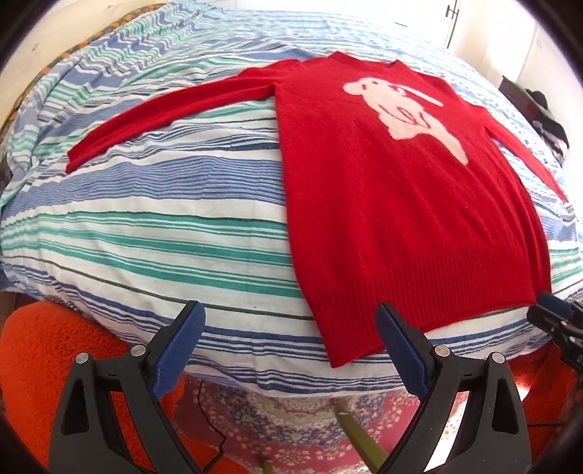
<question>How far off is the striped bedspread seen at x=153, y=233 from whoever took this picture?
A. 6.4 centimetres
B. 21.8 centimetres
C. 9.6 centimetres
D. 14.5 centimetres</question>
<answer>D.</answer>
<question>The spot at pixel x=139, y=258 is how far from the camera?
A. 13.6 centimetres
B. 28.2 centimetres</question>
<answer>A.</answer>
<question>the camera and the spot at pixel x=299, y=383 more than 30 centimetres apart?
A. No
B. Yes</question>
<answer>A.</answer>
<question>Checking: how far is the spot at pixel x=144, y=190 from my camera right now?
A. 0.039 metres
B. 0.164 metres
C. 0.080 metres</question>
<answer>B.</answer>
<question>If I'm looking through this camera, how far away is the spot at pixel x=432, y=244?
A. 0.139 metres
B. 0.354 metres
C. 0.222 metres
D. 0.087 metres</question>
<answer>A.</answer>
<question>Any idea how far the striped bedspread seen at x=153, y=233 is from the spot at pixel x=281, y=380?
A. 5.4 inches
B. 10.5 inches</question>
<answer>A.</answer>
